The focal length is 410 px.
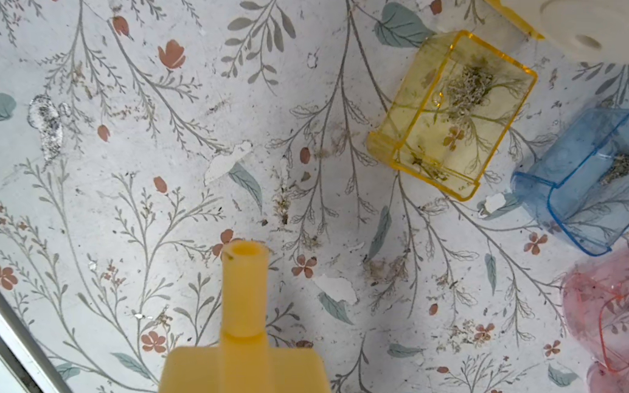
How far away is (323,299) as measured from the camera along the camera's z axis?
0.817ft

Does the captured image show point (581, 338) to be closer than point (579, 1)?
No

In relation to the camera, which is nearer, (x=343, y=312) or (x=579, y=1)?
(x=579, y=1)

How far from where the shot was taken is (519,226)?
259 millimetres

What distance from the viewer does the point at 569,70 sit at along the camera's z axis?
0.235 metres

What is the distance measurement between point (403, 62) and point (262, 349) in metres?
0.166

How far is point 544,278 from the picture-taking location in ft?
0.905

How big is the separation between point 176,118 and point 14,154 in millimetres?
82

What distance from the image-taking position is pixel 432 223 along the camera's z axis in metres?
0.247

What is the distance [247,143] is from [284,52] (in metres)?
0.044

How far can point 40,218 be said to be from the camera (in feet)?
0.652

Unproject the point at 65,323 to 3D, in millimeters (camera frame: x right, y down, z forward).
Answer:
(-149, 71, 219)

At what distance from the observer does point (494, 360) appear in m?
0.291

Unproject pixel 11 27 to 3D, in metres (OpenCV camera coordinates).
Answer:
(-0.136, -0.071, 0.173)

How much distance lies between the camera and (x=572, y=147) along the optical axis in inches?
9.72

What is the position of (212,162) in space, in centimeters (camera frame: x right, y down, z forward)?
(-5.4, -1.6, 21.0)

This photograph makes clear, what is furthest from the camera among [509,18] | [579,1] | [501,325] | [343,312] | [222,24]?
[501,325]

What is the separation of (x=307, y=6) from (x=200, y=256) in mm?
131

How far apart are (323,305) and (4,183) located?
0.187m

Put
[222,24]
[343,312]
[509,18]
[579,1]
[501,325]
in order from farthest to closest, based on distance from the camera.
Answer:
[501,325], [343,312], [509,18], [222,24], [579,1]

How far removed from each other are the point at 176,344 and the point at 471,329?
192mm

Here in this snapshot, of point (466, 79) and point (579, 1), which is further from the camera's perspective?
point (466, 79)

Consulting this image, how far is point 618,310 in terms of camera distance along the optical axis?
0.295 m
